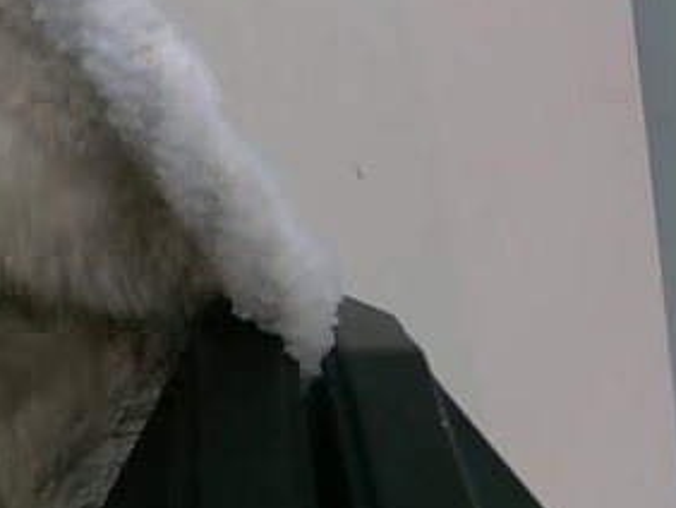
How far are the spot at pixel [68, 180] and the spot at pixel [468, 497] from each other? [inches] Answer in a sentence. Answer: The direct distance between the spot at pixel [68, 180] and the spot at pixel [468, 497] works out to 1.6 inches.
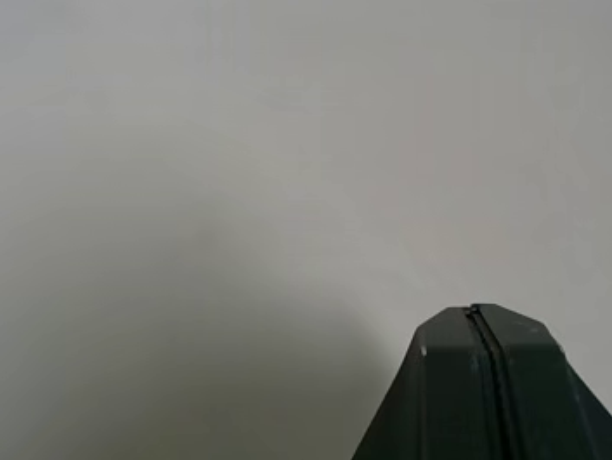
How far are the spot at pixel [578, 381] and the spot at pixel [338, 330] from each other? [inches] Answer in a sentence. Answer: The direct distance between the spot at pixel [578, 381] and the spot at pixel [338, 330] works out to 2.8 inches.
